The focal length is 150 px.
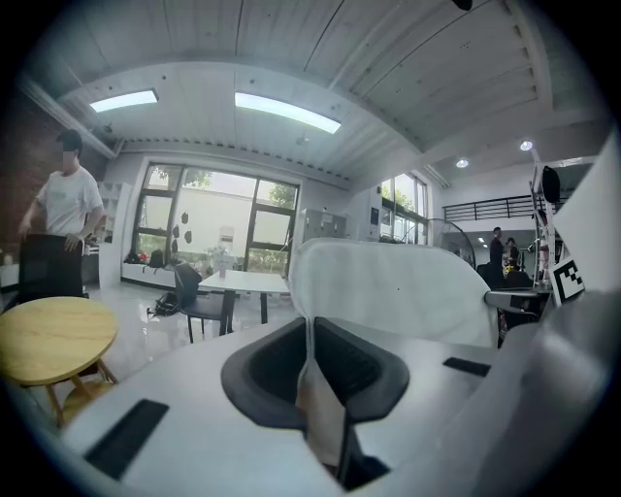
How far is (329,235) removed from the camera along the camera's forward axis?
322.9 centimetres

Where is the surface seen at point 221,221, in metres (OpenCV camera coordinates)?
(-2.100, -0.497, 3.129)

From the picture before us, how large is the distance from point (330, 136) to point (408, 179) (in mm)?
5838

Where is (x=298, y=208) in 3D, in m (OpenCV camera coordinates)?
(-0.330, -0.880, 3.656)

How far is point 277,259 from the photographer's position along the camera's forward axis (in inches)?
144.54

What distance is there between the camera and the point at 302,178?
3593 millimetres

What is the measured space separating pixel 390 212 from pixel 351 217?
2312mm

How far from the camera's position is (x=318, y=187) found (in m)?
3.793

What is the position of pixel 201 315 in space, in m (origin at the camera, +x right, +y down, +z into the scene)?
(-1.077, 0.716, 1.160)

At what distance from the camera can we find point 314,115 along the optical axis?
1.486 m

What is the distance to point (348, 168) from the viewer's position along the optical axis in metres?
3.361

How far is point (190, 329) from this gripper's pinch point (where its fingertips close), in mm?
1948

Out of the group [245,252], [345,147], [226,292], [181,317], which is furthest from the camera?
[245,252]

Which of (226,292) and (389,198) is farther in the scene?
(389,198)

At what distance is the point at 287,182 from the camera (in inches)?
146.75

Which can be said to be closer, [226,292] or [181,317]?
[226,292]

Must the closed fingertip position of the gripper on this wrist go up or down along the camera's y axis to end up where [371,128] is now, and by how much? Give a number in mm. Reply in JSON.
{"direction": "up", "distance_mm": 1933}

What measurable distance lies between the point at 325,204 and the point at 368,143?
1861 millimetres

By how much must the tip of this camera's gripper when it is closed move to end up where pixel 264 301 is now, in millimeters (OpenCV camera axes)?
(-465, 516, 1233)

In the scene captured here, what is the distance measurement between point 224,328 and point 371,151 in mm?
3665

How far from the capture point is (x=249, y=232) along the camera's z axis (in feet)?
11.129

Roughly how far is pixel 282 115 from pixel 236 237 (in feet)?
8.905

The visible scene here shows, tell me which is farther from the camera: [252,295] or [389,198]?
[389,198]

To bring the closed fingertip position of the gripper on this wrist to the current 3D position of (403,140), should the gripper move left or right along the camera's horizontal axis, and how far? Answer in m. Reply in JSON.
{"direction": "right", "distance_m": 1.427}

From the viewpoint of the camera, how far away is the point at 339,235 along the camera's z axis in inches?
131.15

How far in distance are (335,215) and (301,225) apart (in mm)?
802

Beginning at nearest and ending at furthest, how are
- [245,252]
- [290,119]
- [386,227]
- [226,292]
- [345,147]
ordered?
[226,292] → [290,119] → [345,147] → [245,252] → [386,227]
